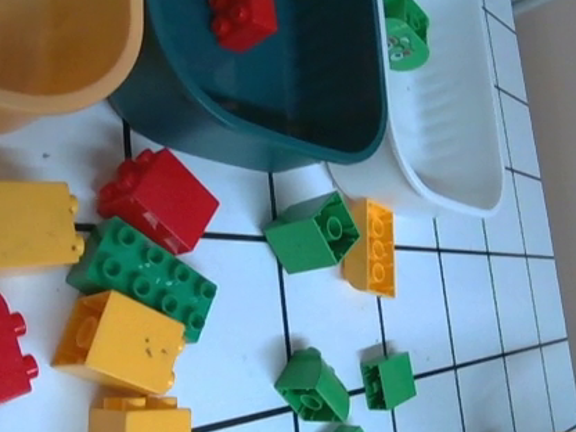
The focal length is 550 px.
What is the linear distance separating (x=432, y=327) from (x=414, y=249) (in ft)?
0.21

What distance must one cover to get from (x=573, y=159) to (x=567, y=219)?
3.10 inches

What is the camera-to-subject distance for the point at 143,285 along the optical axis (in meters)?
0.24

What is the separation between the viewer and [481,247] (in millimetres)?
544

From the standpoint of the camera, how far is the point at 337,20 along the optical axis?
1.178ft

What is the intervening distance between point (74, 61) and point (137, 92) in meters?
0.03

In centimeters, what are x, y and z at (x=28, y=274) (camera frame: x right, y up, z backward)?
(-10.7, -2.4, -21.9)

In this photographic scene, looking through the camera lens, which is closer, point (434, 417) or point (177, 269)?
point (177, 269)

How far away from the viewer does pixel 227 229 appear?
0.31 m

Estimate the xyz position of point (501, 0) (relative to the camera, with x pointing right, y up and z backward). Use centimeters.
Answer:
(27.4, 27.5, -73.6)

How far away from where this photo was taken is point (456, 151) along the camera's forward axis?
1.542 feet

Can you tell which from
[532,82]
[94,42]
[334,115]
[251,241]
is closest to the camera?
[94,42]

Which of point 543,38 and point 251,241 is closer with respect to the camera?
point 251,241

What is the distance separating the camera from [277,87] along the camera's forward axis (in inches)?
14.21

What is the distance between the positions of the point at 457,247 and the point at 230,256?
276mm

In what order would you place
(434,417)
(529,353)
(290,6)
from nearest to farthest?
1. (290,6)
2. (434,417)
3. (529,353)

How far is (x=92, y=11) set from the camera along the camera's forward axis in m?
0.23

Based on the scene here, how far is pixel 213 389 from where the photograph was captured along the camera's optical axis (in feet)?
0.91

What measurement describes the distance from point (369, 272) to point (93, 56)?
21.7 cm

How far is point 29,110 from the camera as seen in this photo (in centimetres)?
17.1

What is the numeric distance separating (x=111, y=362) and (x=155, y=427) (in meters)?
0.03

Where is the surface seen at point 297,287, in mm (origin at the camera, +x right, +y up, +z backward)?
(5, -44, -338)

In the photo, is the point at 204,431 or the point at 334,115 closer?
the point at 204,431
